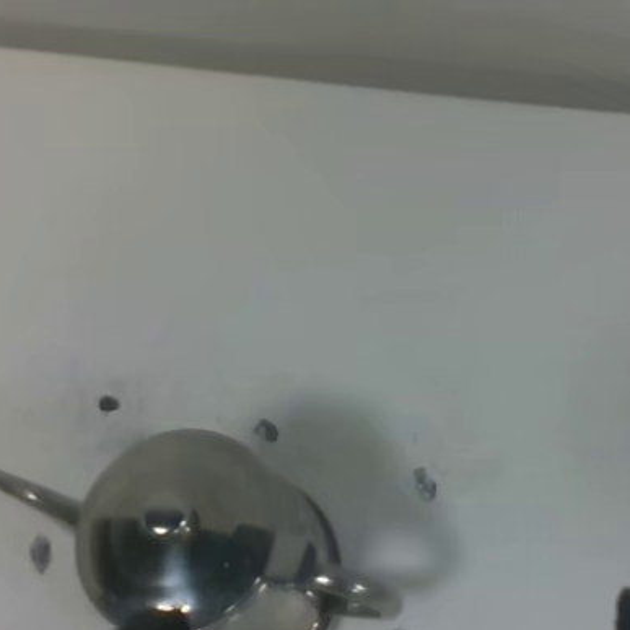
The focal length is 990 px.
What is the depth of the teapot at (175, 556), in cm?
32.1
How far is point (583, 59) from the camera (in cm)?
51.9
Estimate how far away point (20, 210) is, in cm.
50.6
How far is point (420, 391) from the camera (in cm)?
44.4
